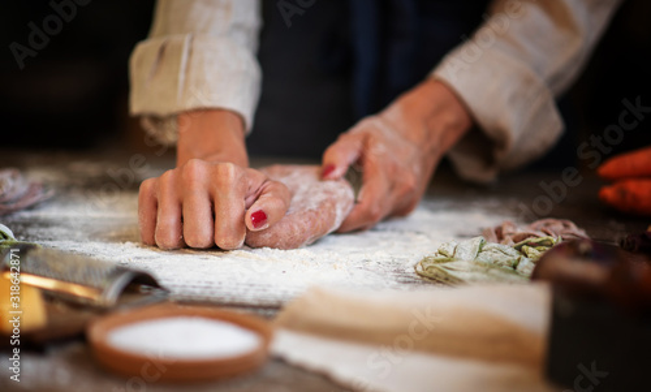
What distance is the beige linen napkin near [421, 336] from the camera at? The camera is 67.3 cm from the beige linen napkin near [421, 336].
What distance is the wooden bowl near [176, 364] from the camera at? The camera is 60.5 cm from the wooden bowl near [176, 364].
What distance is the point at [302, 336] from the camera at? The camera is 69.6 cm from the point at [302, 336].
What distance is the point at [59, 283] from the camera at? The camera is 72.7 cm from the point at [59, 283].
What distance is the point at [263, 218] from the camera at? The camera is 90.7 cm from the point at [263, 218].
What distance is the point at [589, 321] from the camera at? The camera is 62.4 cm from the point at [589, 321].
